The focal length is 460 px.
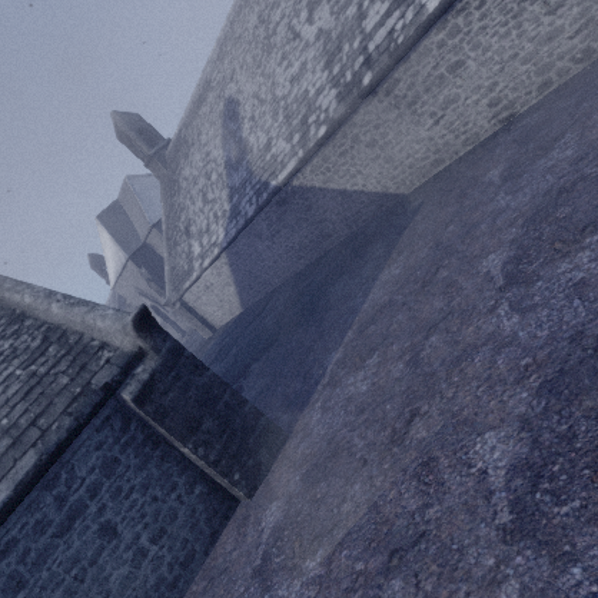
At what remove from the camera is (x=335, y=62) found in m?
12.9

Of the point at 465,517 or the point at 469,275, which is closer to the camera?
the point at 465,517

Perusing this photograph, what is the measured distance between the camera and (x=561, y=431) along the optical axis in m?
3.91

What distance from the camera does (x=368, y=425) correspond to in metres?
6.11

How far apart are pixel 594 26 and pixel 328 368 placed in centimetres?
796

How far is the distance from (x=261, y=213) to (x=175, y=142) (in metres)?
11.7

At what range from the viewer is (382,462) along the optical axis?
5.30 metres

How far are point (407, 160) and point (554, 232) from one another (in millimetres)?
7368

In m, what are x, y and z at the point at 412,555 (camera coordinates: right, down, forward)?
(0.95, 2.22, 4.03)

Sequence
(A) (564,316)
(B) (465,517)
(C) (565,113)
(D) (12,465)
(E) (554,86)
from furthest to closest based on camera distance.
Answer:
(E) (554,86) > (C) (565,113) > (D) (12,465) > (A) (564,316) > (B) (465,517)

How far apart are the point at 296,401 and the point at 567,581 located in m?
5.84

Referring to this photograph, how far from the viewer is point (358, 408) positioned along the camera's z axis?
6.65 meters

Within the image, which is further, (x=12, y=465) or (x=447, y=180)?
(x=447, y=180)

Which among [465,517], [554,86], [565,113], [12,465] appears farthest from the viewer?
[554,86]

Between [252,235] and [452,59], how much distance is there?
960 centimetres

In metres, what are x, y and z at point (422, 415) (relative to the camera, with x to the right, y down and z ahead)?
(1.37, 1.34, 5.40)

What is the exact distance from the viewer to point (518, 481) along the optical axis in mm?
3840

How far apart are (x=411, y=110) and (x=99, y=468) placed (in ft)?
35.1

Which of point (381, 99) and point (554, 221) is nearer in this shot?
point (554, 221)

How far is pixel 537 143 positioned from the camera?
29.0ft

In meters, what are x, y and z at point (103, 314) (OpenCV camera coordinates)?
(-3.32, 0.26, 7.38)

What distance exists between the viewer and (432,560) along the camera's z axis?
3.86 meters

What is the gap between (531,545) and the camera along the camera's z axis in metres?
3.37
